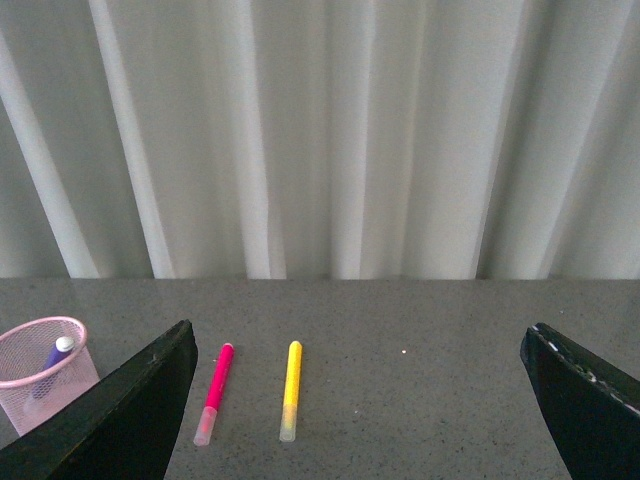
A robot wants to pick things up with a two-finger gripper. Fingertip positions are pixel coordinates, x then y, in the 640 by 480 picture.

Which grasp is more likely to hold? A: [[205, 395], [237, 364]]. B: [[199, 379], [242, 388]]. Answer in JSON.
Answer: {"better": "B", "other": "slips"}

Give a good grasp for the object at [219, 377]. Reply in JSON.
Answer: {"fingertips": [[204, 383], [234, 383]]}

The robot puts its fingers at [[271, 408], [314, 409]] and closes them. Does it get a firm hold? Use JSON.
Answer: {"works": false, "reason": "off_balance"}

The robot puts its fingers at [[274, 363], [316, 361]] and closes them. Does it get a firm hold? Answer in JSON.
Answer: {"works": true}

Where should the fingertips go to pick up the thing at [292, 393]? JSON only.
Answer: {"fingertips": [[278, 377], [309, 378]]}

